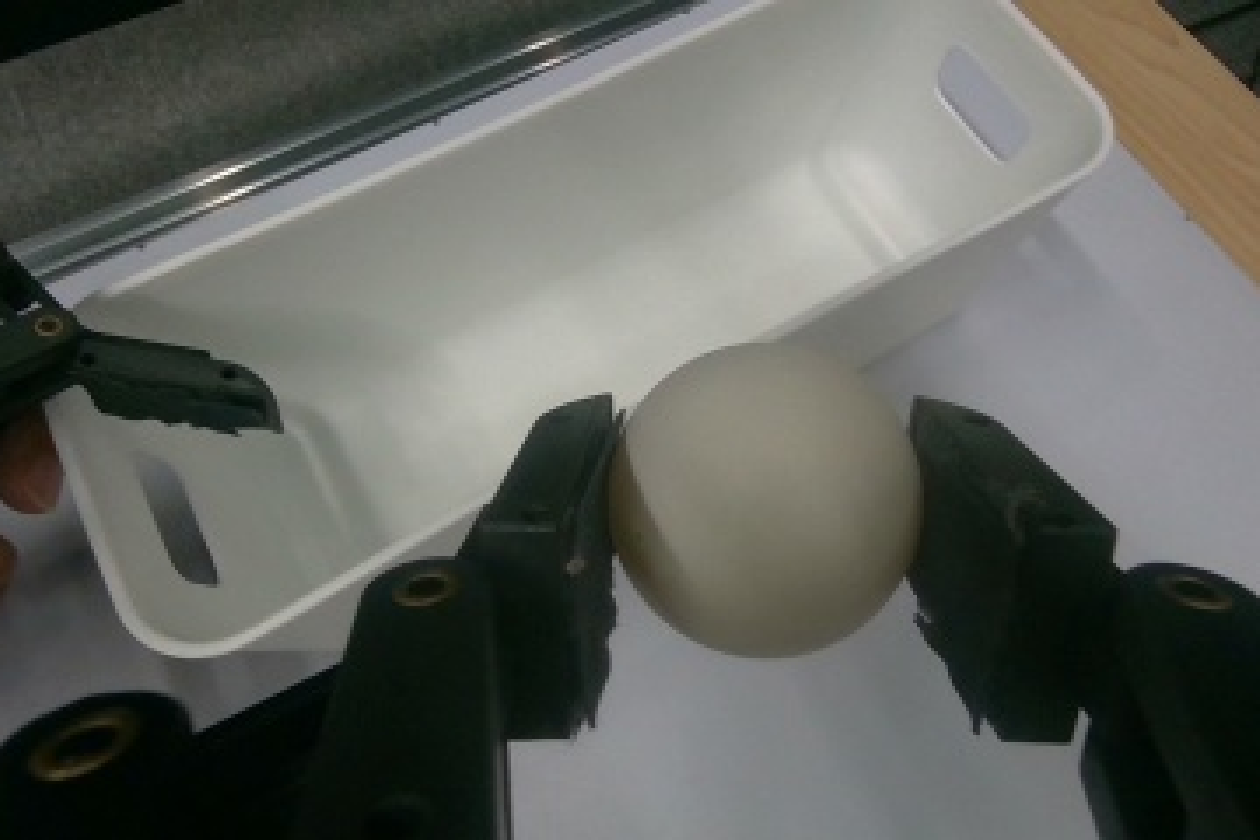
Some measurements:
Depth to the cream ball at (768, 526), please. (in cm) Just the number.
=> 8.8
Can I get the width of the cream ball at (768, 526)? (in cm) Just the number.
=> 3.8
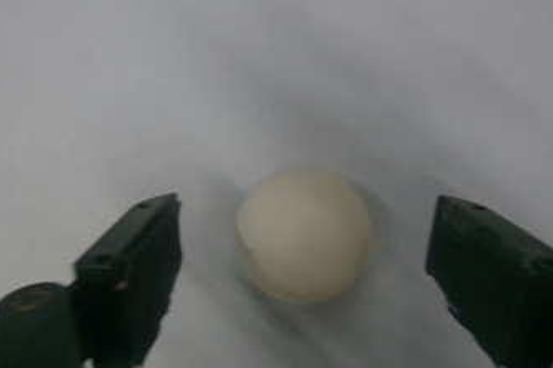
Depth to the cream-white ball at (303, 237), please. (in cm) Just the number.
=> 9.4
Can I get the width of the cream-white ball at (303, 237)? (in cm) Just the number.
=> 3.6
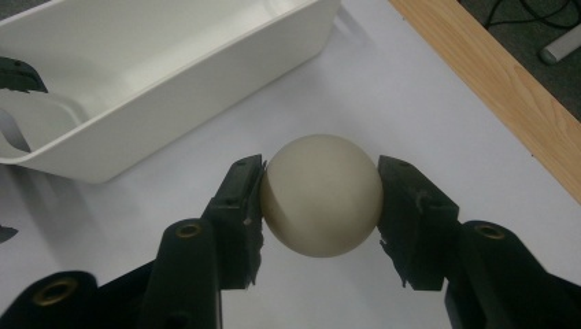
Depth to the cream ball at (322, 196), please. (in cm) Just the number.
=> 8.7
